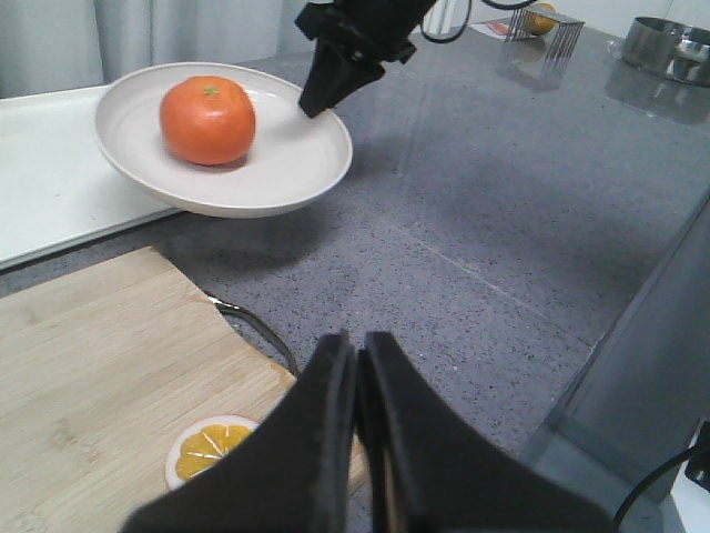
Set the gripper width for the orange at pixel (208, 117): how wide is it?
6.9 cm
